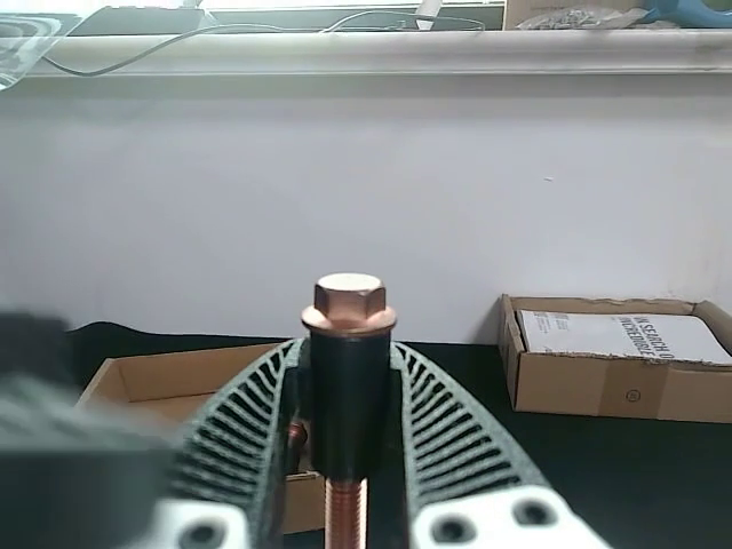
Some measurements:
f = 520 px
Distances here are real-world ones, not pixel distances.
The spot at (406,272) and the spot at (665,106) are 24.3 centimeters apart.
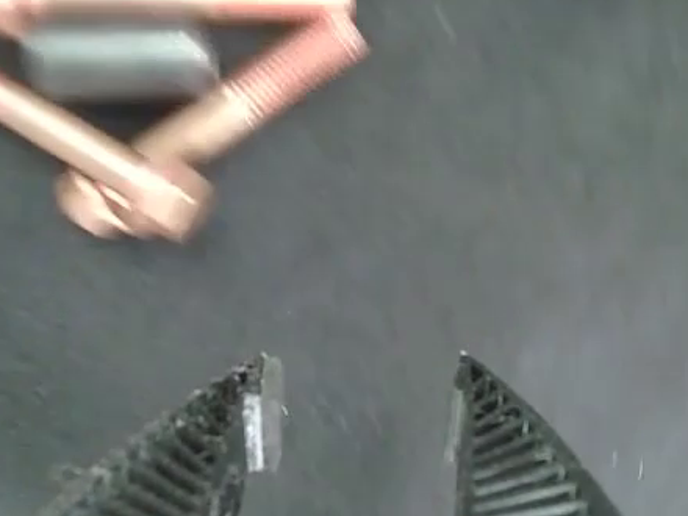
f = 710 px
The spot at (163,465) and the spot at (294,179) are 8.5 centimeters apart.
